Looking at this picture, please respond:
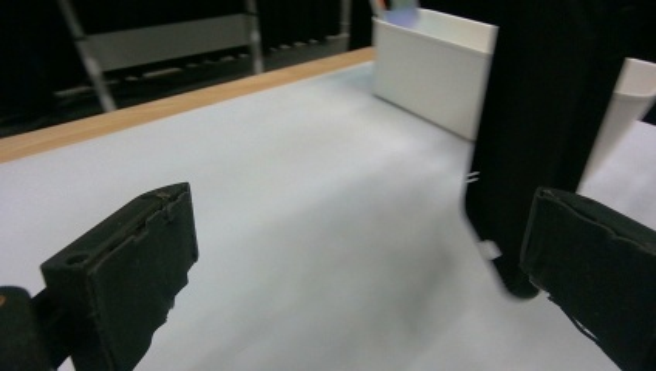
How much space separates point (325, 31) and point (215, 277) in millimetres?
2576

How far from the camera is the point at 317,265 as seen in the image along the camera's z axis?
235 millimetres

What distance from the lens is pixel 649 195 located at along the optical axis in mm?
306

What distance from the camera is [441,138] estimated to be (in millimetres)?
369

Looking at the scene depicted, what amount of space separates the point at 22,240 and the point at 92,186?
65mm

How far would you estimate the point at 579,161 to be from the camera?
123 millimetres

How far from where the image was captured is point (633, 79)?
1.013ft

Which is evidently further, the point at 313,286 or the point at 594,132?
the point at 313,286

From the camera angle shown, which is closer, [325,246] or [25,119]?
[325,246]

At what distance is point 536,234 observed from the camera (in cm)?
8.5

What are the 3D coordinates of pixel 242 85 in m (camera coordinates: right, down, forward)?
(-0.130, -0.152, 0.506)

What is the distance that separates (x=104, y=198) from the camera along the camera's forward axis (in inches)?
11.04

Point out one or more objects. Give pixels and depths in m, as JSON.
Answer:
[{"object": "case", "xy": [540, 116], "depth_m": 0.140}]

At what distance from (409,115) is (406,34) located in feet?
0.30

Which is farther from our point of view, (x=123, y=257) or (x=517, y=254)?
(x=517, y=254)

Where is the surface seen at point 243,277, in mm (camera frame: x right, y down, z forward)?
(-57, 61, 225)

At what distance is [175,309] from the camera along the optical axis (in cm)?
20.5

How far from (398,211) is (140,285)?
0.23 meters
